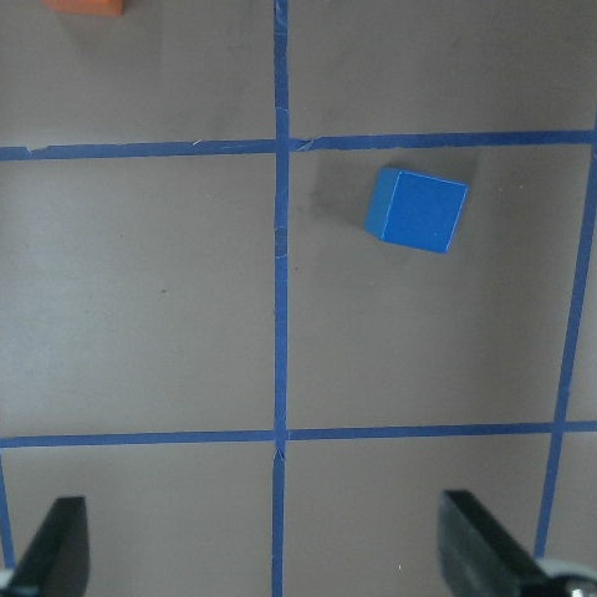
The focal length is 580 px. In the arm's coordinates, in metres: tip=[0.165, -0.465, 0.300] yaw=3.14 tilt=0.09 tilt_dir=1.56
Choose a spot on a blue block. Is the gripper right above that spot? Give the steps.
Blue block: pixel (414, 212)
Spot straight below the gripper: (232, 295)
Error right in the image ≈ 0.124 m
Error up in the image ≈ 0.065 m
Image right, in the arm's axes = (cos(yaw), sin(yaw)) = (cos(3.14), sin(3.14)) = (-1.000, 0.002)
Image up, in the arm's axes = (-sin(yaw), cos(yaw)) = (-0.002, -1.000)
Move = error right * image right + error up * image up = 0.124 * (-1.000, 0.002) + 0.065 * (-0.002, -1.000) = (-0.124, -0.065) m
Goal = tip + move = (0.165, -0.465) + (-0.124, -0.065) = (0.041, -0.530) m
Distance to move = sqrt((-0.124)^2 + (-0.065)^2) = 0.140 m
Lined up (within 0.02 m)? 0.140 >= 0.02, so no
